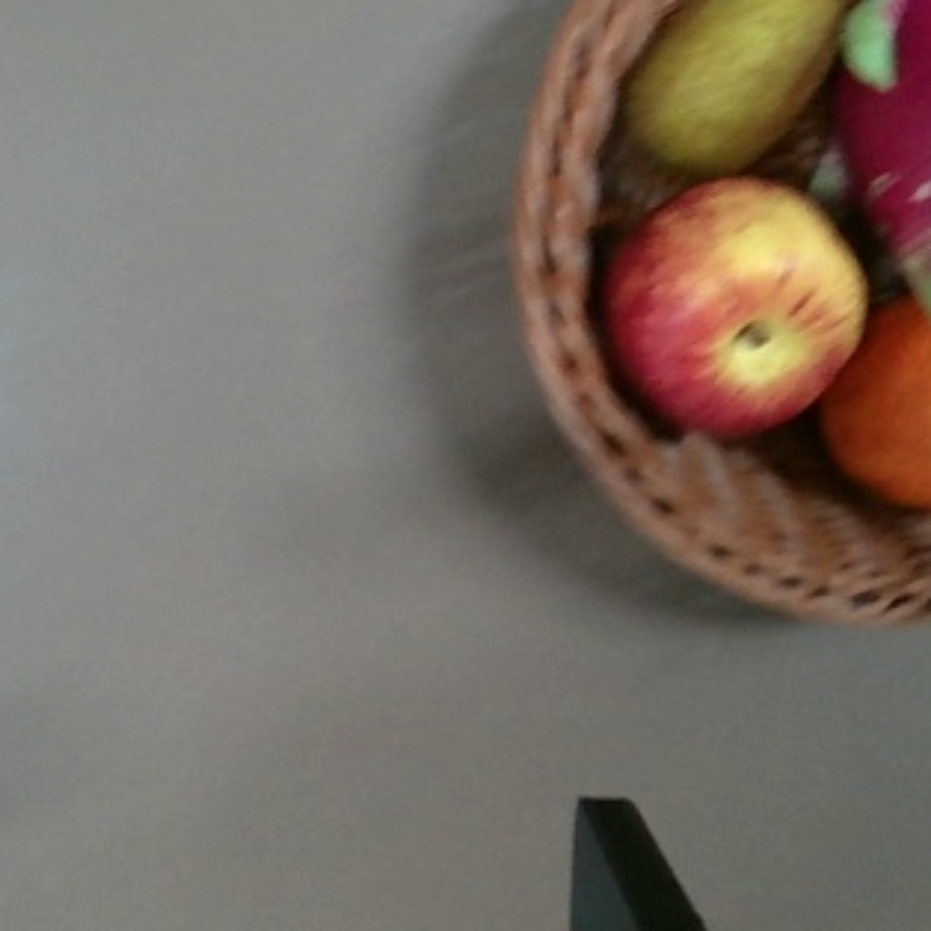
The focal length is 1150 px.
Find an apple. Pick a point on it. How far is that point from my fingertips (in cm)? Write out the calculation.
Where the fingertips would meet: at (236, 862), depth: about 16.4 cm
Apple: at (736, 283), depth: about 31.3 cm
Ahead = object depth - fingertip depth = 31.3 - 16.4 = 14.9 cm
Right of the fingertips: about 12.7 cm
Down from the fingertips: about -10.2 cm
Straight-line distance = sqrt(ahead^2 + right^2 + down^2) = sqrt(14.9^2 + 12.7^2 + (-10.2)^2) = 22.1 cm
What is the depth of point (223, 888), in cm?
41.4
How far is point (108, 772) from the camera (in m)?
0.408
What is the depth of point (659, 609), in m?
0.410
